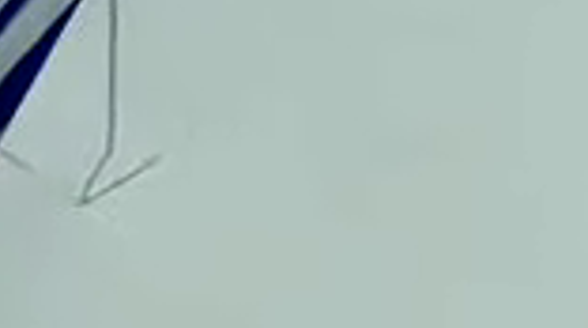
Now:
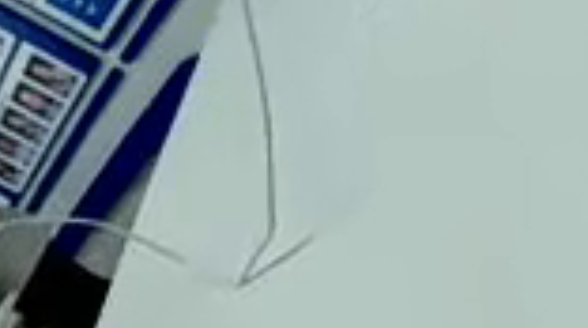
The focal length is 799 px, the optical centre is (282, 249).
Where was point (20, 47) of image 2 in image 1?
out of view
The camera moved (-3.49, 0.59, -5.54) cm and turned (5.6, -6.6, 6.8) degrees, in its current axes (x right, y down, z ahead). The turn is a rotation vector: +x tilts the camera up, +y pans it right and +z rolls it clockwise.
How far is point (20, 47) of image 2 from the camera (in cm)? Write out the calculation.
Match in image 1: out of view, so can't triangulate
Estimated depth ≈ 299.0 cm
